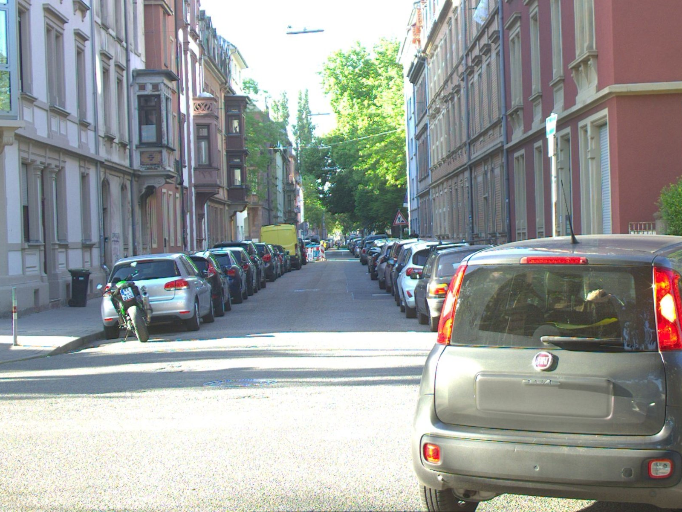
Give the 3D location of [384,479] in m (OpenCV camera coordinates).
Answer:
(0.27, 1.39, 9.12)

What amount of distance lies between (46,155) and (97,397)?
19702mm

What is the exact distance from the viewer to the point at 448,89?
7549 centimetres

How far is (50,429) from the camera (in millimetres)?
11857

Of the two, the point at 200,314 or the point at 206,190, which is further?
the point at 206,190

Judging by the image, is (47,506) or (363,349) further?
(363,349)

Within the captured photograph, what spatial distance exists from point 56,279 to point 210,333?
9.14 metres

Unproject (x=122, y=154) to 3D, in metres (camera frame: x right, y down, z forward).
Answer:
(-6.64, -3.06, 44.44)

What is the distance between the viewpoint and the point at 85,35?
3886 centimetres

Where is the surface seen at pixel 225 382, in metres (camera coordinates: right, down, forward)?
(-1.22, 1.33, 15.55)

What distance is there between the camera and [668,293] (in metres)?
6.90

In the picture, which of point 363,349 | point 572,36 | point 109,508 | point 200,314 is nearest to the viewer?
point 109,508

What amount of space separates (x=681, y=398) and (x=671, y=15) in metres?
20.5

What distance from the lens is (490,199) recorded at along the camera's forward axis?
54.5 metres

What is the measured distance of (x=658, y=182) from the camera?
1034 inches

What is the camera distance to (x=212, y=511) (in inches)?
322

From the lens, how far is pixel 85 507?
8.46m

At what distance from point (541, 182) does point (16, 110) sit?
51.0 ft

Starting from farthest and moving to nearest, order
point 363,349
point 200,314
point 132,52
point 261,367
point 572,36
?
point 132,52
point 572,36
point 200,314
point 363,349
point 261,367

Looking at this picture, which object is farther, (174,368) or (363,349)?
(363,349)

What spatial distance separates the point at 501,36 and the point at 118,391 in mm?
34613

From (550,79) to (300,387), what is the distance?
78.4 ft

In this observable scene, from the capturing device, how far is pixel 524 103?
42097 mm
